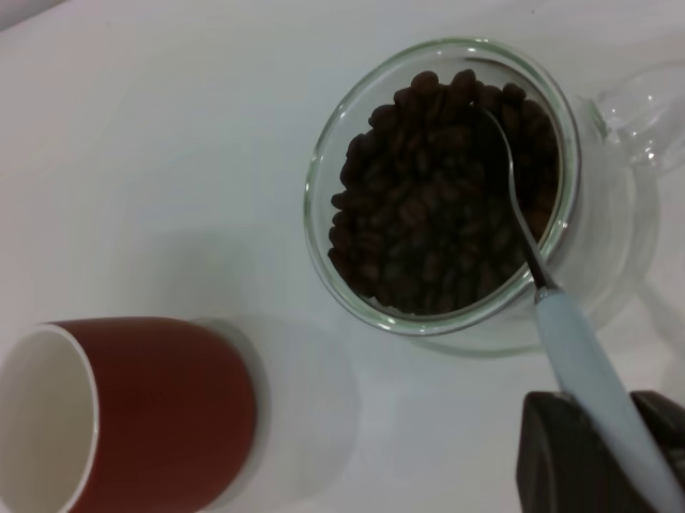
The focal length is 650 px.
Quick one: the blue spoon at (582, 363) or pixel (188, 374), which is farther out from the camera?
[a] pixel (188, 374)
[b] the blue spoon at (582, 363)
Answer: a
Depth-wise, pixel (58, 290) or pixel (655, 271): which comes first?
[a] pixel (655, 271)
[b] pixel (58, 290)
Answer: a
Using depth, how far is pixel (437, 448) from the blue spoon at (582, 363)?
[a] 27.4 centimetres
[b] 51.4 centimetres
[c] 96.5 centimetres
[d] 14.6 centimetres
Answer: d
